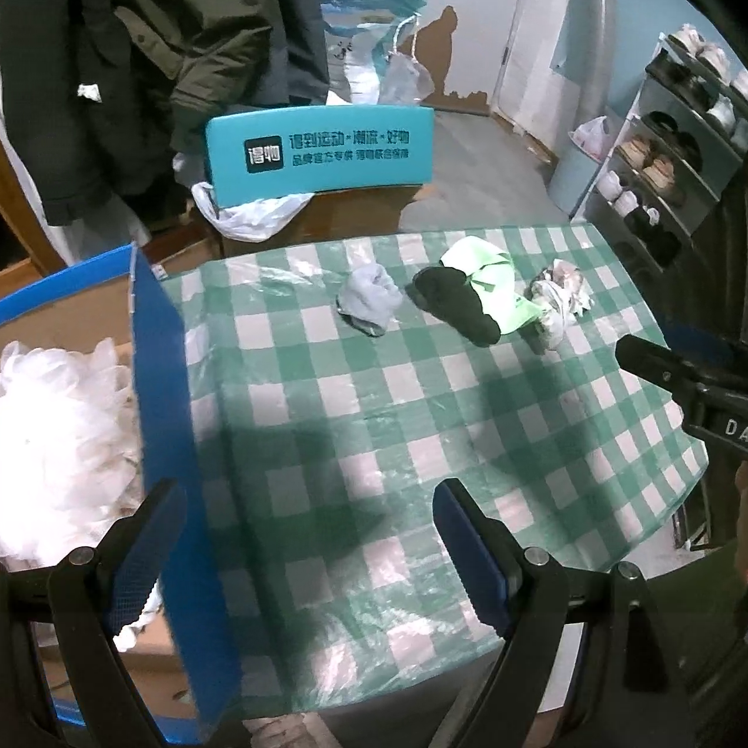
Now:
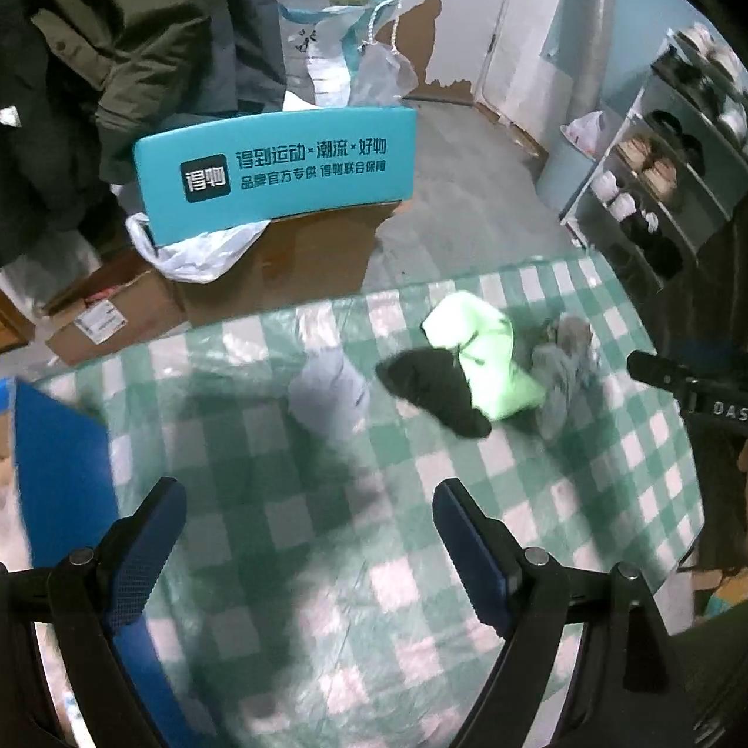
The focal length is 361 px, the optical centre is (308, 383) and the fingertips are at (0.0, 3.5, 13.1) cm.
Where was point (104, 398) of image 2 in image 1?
[182, 301]
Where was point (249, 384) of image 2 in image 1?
[306, 291]
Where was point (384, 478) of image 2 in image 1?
[415, 369]
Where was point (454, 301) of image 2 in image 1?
[465, 242]
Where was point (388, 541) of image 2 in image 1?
[422, 418]
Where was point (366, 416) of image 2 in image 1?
[399, 319]
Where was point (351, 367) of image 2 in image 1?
[387, 276]
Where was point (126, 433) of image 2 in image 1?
[202, 323]
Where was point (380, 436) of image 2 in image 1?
[411, 337]
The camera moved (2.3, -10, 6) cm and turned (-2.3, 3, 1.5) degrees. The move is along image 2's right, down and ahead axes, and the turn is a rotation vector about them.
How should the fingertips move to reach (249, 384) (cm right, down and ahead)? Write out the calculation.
Same point in image 1: (306, 291)
Lens distortion: small
Without the rotation = (306, 291) rotated by (2.3, -3, -1.5) degrees = (284, 276)
Disparity in y = 276 − 384 = -108 px
Pixels from centre = 276 − 383 = -107 px
Depth = (focal length × move down − pixels from centre × move ahead) ÷ disparity = (361 × (-10) − (-107) × 6) ÷ (-108) = (-3610 − (-642)) ÷ (-108) = -2968 ÷ (-108) = 27.5 cm
Right of the camera = (x − centre x) × depth ÷ focal length = (249 − 308) × 27.5 ÷ 361 = -4.5 cm
Down from the camera = (y − centre y) × depth ÷ focal length = (384 − 383) × 27.5 ÷ 361 = 0.1 cm
Offset = (right, down, depth) − fingertips = (-4.5, 0.1, 27.5) − (0.0, 3.5, 13.1) = (-4.5, -3.4, 14.4) cm
Would the fingertips close on that exact spot? no
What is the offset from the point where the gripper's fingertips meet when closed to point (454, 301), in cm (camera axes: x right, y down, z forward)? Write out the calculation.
Same point in image 1: (465, 242)
Lens distortion: too large to triangulate
Depth ≈ 28.6 cm
Right of the camera ≈ 12.5 cm
Down from the camera ≈ -7.0 cm
Offset = (right, down, depth) − fingertips = (12.5, -7.0, 28.6) − (0.0, 3.5, 13.1) = (12.5, -10.5, 15.5) cm
Would the fingertips close on that exact spot? no
